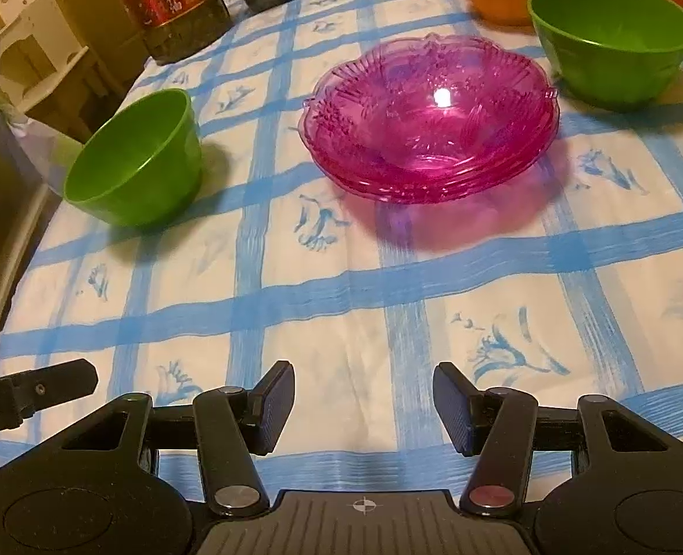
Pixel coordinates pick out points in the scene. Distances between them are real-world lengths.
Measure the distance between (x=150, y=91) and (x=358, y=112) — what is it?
42.4 cm

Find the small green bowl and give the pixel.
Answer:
[612,40]

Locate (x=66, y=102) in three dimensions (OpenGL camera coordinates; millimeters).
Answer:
(-1036, 640, -1289)

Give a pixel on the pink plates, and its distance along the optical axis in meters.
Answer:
[432,121], 0.334 meters

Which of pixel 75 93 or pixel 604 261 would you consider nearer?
pixel 604 261

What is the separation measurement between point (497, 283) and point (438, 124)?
15.3cm

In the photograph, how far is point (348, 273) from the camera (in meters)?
0.28

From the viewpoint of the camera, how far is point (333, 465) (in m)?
0.22

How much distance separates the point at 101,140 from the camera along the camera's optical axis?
38.9 cm

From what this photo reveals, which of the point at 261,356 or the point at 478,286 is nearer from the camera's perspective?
the point at 478,286

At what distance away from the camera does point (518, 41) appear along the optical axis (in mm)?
376

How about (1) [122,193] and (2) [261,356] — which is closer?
(2) [261,356]

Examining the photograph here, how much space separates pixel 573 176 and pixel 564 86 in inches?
4.49

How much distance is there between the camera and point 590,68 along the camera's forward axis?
254 millimetres

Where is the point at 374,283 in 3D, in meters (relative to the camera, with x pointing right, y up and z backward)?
(0.021, -0.004, -0.275)

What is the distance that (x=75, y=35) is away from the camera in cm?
133.3

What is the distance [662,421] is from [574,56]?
253 millimetres

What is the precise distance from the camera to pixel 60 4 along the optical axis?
1.23 metres

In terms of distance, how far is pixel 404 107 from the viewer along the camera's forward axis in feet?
1.12
